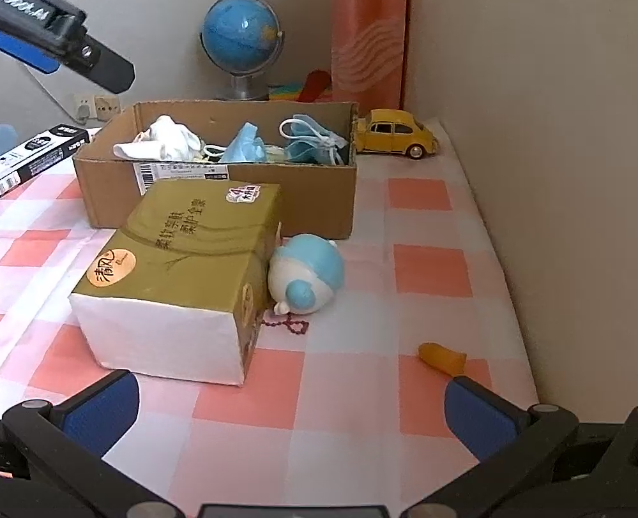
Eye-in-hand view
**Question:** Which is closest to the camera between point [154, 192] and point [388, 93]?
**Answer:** point [154, 192]

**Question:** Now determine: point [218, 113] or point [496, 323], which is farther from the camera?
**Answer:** point [218, 113]

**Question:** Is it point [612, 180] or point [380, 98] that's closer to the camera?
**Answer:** point [612, 180]

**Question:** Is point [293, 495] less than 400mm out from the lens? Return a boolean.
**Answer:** true

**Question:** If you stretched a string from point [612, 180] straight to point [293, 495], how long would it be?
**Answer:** roughly 216mm

